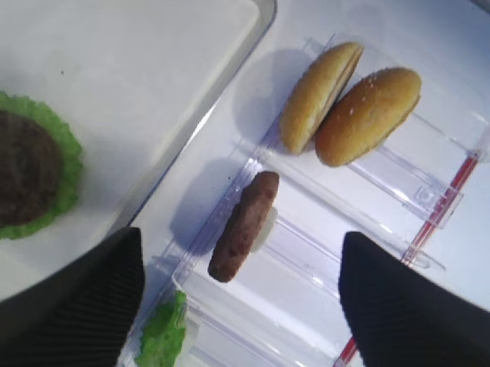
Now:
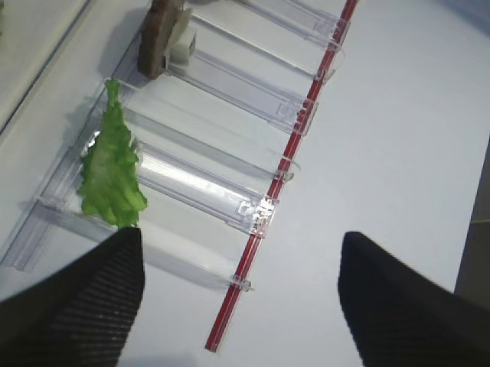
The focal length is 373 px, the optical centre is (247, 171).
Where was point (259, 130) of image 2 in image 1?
[327, 312]
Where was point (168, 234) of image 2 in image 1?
out of view
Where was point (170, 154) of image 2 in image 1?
[229, 328]
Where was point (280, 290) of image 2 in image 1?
out of view
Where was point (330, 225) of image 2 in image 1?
out of view
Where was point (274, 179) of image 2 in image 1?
out of view
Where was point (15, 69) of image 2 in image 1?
[90, 226]
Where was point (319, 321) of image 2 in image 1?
out of view
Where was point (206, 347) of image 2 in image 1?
out of view
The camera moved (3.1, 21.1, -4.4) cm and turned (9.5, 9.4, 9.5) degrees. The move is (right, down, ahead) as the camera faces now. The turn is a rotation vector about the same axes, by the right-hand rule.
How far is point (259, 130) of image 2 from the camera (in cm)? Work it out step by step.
Same point in image 1: (327, 312)
Lens distortion: small
Without the rotation = (327, 312) rotated by (-9.5, -9.4, -9.5) degrees = (297, 371)
Parallax in y = 371 − 130 = 241 px
Pixels from centre = 371 − 171 = 200 px
Depth = (focal length × move down − pixels from centre × move ahead) / parallax = (373 × 21.1 − 200 × (-4.4)) / 241 = (7870.3 − (-880)) / 241 = 8750.3 / 241 = 36.3 cm
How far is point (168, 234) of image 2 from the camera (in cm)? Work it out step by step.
Same point in image 1: out of view, so can't triangulate
Depth ≈ 32.6 cm
